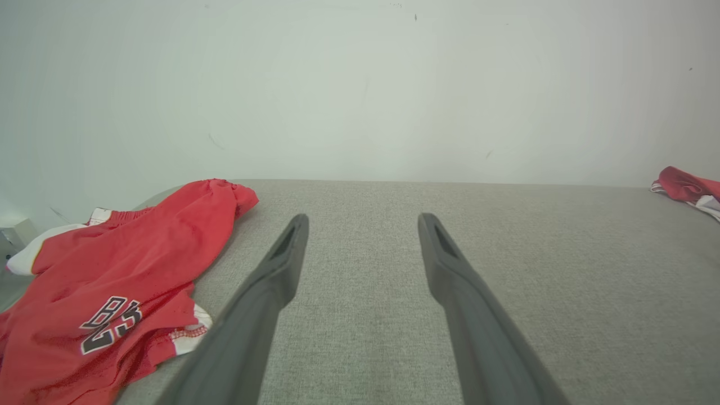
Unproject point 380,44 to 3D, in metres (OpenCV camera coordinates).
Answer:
(0.039, -0.307, 0.486)

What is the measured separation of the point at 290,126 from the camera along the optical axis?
55.7cm

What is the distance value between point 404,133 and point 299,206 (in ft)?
1.026

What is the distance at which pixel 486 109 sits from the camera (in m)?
0.540

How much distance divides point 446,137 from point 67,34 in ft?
2.492

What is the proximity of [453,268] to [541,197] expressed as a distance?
393mm

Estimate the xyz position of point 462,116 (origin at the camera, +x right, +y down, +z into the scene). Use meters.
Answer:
(0.210, -0.199, 0.546)

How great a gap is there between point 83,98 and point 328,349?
717mm

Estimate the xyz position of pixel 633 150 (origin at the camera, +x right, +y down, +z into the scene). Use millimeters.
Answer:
(612, -142, 576)

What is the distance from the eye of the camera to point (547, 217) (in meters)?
0.337

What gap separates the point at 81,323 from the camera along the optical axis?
0.172m

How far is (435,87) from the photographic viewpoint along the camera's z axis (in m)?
0.521

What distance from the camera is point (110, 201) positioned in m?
0.633

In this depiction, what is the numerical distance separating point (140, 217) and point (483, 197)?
16.96 inches

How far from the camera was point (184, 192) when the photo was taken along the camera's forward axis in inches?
12.76

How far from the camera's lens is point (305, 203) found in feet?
1.194

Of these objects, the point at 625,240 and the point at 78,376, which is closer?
the point at 78,376

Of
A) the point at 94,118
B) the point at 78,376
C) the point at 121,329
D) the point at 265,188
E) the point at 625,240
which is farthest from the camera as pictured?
the point at 94,118

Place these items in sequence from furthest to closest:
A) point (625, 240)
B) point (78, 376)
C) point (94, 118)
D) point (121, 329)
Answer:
point (94, 118)
point (625, 240)
point (121, 329)
point (78, 376)

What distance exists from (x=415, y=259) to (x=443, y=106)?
393 mm

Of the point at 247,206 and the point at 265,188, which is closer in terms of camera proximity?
the point at 247,206

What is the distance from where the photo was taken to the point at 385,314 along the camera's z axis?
0.697ft

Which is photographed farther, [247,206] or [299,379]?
[247,206]
